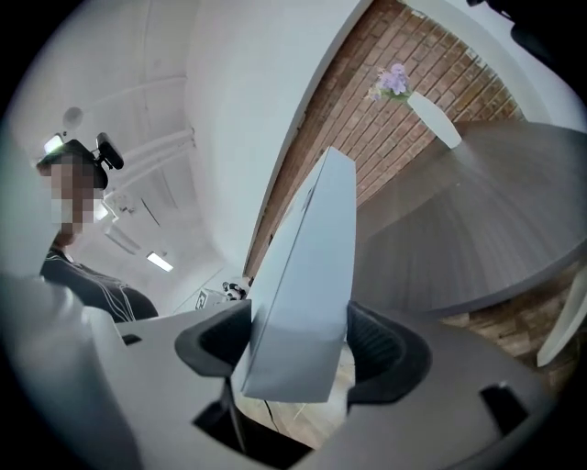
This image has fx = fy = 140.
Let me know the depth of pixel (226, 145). I'd say 118.6 centimeters.
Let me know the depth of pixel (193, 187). I'd say 245.3 centimeters.
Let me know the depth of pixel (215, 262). I'd say 449.5 centimeters.
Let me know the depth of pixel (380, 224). I'd say 58.2 centimeters.
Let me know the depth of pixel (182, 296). I'd say 359.8 centimeters.
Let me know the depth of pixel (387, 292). I'd say 34.3 centimeters.
